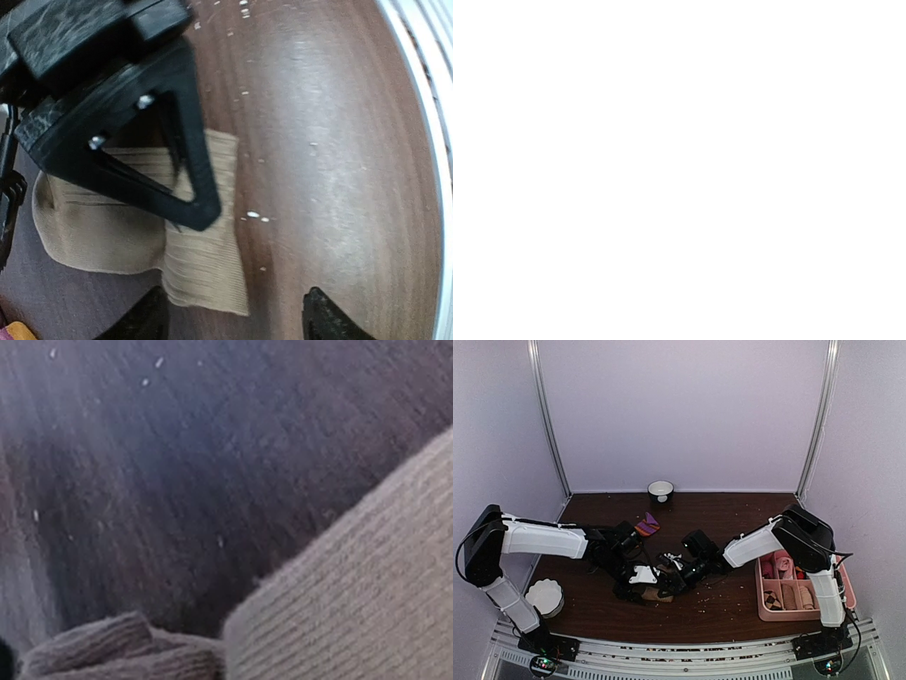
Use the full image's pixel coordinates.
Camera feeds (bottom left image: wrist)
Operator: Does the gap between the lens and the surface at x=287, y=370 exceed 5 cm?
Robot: yes
